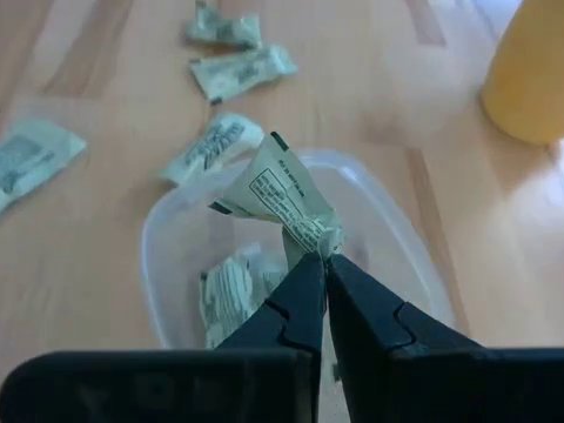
deeper object, the small round cup at <393, 252> vs the single sachet at <277, 195> ... small round cup
depth of the point at <203, 261> (meters) ... 0.17
nearer of the point at <382, 389> and the point at <15, 82> ... point at <382, 389>
